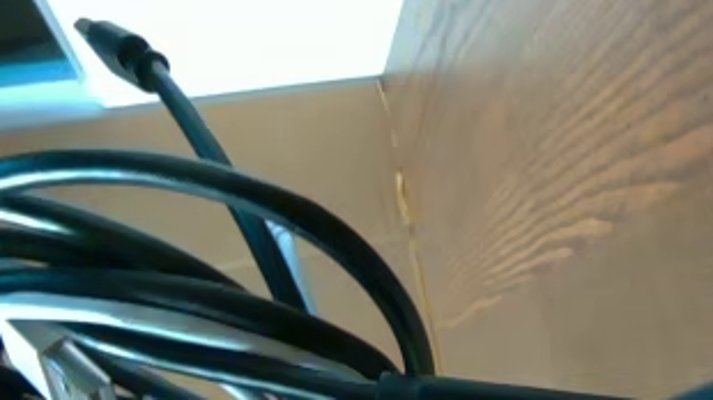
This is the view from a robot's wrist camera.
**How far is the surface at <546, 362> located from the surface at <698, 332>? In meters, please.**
0.208 meters

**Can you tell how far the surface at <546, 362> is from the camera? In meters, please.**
0.541 meters

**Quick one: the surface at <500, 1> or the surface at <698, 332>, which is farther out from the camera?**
The surface at <500, 1>

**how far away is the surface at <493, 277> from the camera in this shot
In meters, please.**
0.640 meters

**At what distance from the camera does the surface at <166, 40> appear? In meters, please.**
0.835 meters

